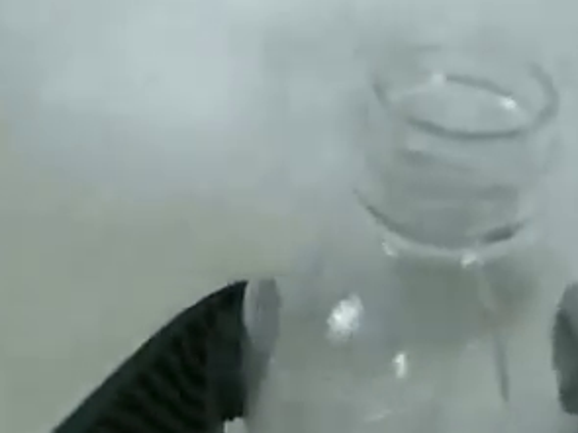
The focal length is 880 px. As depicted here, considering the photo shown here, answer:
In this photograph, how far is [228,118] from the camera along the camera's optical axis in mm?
121

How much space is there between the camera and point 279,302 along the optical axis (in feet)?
0.453

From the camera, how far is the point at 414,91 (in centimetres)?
11.8

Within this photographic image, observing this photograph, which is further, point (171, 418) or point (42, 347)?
point (42, 347)

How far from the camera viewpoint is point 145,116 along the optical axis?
0.122 meters

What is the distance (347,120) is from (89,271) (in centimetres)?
4.6

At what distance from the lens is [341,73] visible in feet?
0.383

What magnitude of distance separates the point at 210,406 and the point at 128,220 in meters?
0.033

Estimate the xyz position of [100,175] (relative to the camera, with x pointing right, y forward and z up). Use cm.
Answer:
(-2.6, 12.8, 0.6)

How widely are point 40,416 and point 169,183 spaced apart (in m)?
0.055

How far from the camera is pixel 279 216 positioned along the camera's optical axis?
0.130 meters

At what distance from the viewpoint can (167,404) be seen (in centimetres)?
10.9

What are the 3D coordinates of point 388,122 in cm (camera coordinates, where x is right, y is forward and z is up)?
(1.4, 12.1, 1.3)

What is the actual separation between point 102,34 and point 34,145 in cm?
2.0

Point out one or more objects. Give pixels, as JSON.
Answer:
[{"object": "uncapped clear plastic bottle", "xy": [455, 202]}]

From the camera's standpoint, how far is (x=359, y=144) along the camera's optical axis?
12.3 centimetres
